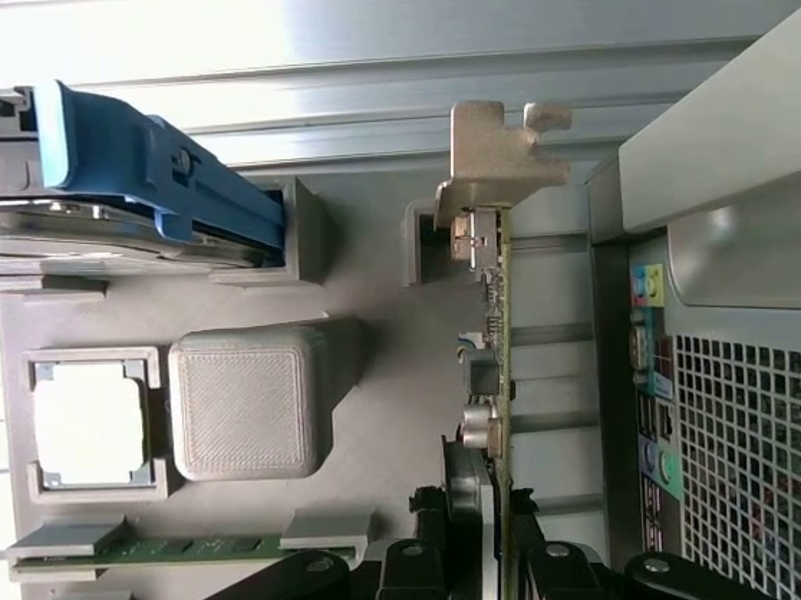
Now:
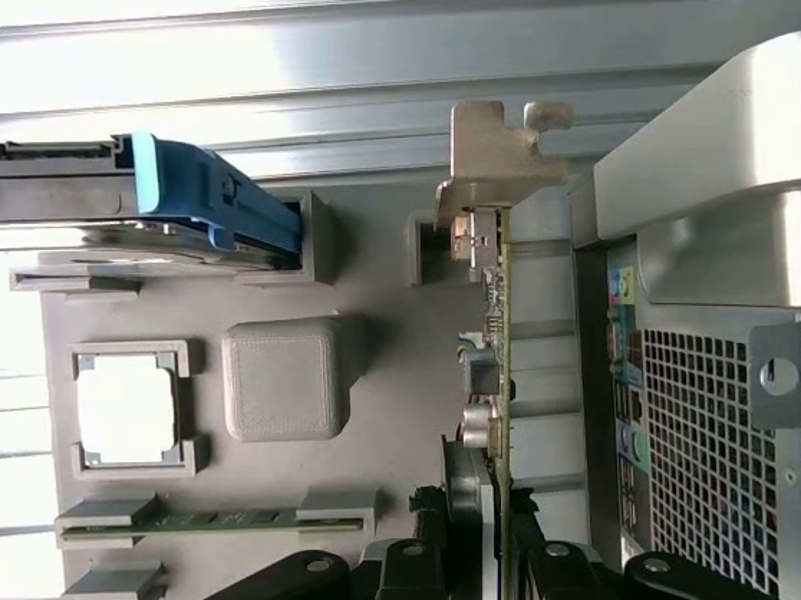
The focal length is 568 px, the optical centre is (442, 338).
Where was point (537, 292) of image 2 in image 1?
[550, 292]
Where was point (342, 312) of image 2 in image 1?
[332, 314]
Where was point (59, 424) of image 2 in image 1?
[15, 440]
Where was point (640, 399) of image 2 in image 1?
[671, 415]
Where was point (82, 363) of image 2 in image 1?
[40, 373]
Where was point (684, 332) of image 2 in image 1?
[729, 339]
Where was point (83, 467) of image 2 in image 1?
[42, 488]
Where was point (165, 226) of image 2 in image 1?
[95, 208]
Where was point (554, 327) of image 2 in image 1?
[568, 332]
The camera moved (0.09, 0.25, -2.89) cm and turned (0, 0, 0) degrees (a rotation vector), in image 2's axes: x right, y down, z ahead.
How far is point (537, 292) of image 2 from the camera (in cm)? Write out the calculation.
Same point in image 1: (550, 292)
Lens distortion: small
With the camera's turn undone = (550, 292) rotated by (0, 0, 0) degrees = (550, 292)
Shift in x = 550 - 537 = 13 px
Pixels from centre = 550 - 442 = 108 px
Depth = (focal length · move right - pixels from centre · move ahead) / shift = (568 · 0.09 - 108 · (-2.89)) / 13 = (51.12 - (-312.12)) / 13 = 363.24 / 13 = 27.9 cm
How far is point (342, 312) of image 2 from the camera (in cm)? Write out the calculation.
Same point in image 1: (332, 314)
Lens distortion: small
With the camera's turn undone = (332, 314) rotated by (0, 0, 0) degrees = (332, 314)
Shift in x = 332 - 342 = -10 px
Pixels from centre = 332 - 442 = -110 px
Depth = (focal length · move right - pixels from centre · move ahead) / shift = (568 · 0.09 - (-110) · (-2.89)) / (-10) = (51.12 - 317.9) / (-10) = -266.78 / (-10) = 26.7 cm
